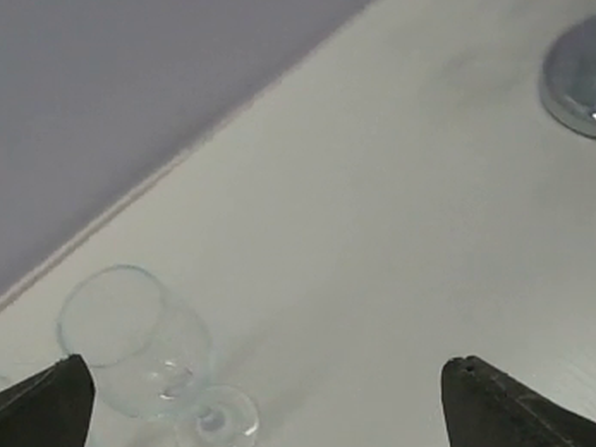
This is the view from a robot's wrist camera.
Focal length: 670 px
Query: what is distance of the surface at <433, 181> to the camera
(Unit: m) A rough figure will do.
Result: 0.61
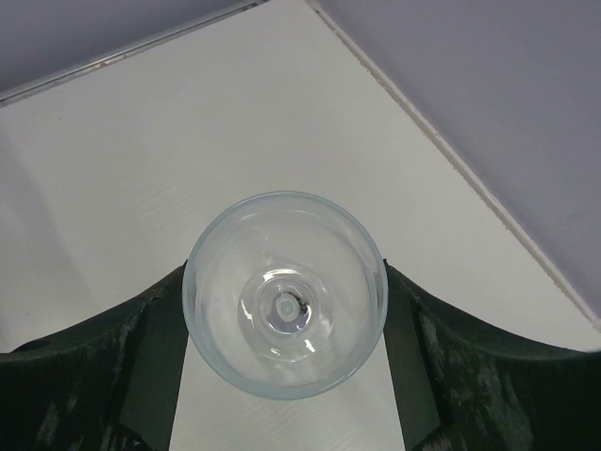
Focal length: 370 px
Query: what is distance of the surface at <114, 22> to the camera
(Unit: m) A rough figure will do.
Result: 0.47
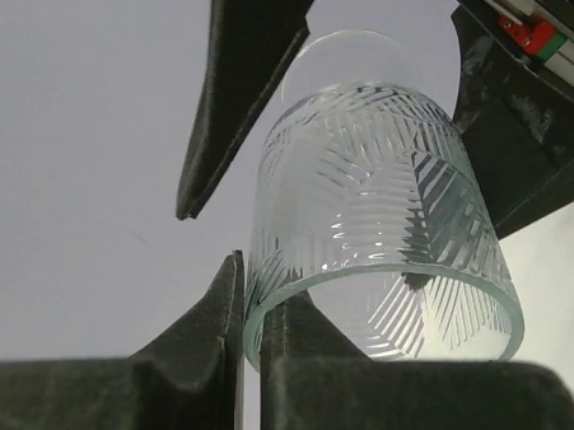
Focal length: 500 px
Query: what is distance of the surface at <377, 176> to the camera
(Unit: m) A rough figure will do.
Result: 0.12
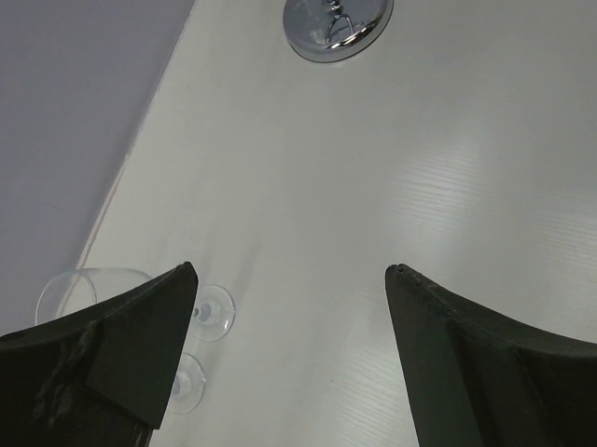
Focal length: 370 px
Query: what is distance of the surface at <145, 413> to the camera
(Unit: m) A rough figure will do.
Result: 0.10
